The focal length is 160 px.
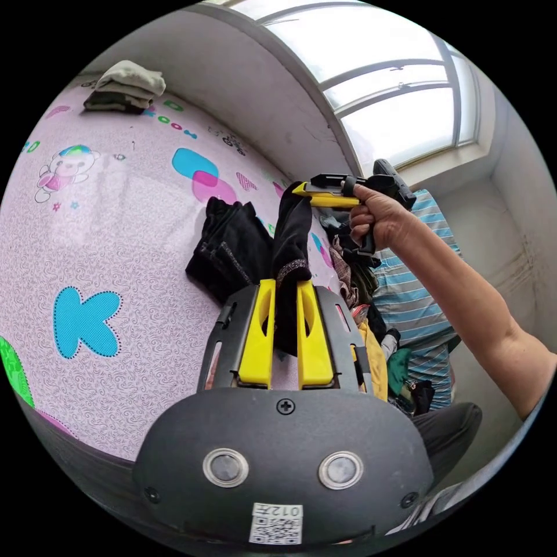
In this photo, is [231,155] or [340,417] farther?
[231,155]

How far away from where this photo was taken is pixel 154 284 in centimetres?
19.8

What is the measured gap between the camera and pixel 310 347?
74 mm

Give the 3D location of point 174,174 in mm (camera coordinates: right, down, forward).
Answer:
(-247, -253, 283)

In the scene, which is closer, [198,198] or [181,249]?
[181,249]

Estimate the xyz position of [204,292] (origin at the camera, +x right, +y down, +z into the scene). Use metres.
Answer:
(-0.131, 0.016, 0.265)

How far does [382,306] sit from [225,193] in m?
1.409

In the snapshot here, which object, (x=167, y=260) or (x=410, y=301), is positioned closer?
(x=167, y=260)

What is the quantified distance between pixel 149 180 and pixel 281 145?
91.7 centimetres

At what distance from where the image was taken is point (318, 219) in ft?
4.305

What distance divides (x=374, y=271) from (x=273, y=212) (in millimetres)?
1122

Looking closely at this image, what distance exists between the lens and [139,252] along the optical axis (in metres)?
0.190

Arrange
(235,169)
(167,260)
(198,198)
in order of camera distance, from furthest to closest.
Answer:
1. (235,169)
2. (198,198)
3. (167,260)

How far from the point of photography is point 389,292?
121.7cm

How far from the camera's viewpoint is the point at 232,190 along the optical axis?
1.473ft

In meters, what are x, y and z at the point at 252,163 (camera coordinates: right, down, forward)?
(-0.135, -0.579, 0.668)

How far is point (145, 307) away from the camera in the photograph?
177 millimetres

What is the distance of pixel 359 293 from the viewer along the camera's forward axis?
1035 millimetres

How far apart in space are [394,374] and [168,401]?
1.402m

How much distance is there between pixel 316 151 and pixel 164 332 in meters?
1.249

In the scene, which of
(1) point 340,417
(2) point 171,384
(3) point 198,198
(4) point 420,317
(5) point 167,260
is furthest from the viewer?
(4) point 420,317

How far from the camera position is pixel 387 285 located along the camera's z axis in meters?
1.231

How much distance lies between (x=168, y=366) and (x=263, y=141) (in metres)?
1.133
